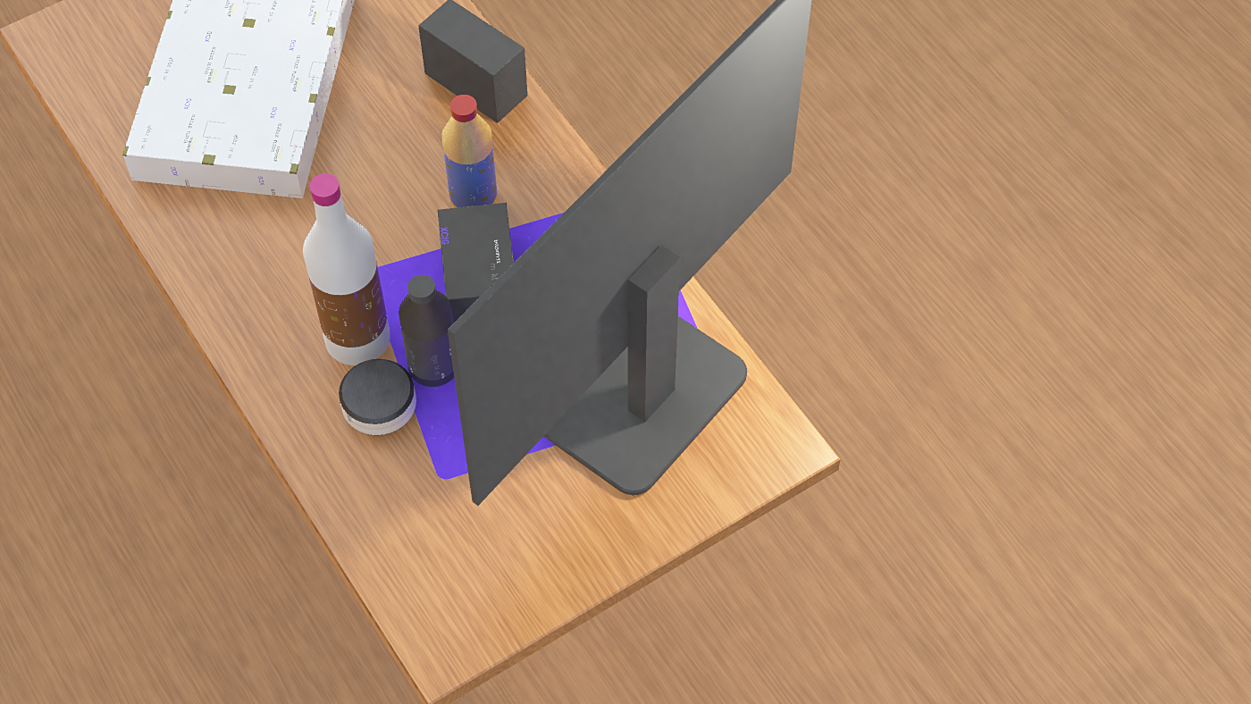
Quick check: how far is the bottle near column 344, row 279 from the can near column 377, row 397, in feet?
Best guess: 0.5ft.
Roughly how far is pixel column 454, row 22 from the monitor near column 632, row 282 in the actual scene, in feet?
It's about 1.9ft.
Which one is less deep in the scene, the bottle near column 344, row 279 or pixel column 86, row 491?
Closer: the bottle near column 344, row 279
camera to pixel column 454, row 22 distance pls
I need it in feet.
8.0ft.
